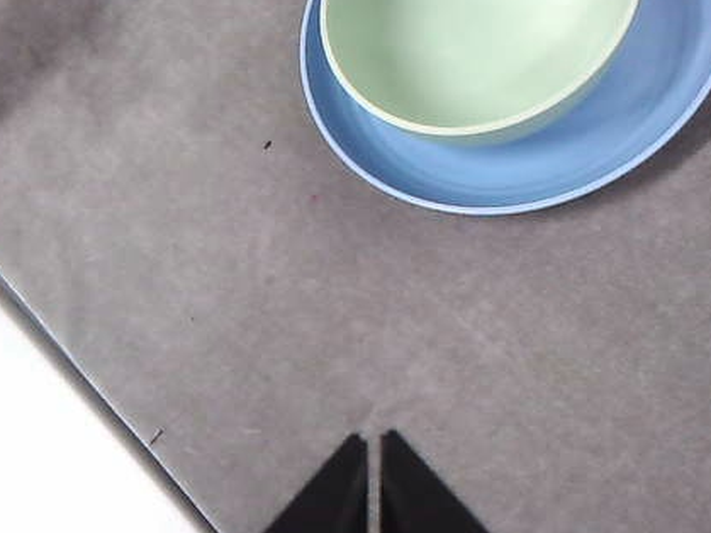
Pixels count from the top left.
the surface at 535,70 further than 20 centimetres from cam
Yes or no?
Yes.
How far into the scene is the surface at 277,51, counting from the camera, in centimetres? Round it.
42 centimetres.
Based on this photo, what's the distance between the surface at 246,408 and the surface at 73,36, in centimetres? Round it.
It's about 26 centimetres.
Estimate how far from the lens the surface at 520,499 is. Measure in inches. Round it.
Maybe 12 inches.
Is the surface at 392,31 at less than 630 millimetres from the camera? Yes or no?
Yes.
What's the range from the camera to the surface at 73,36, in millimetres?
Close to 469 millimetres.
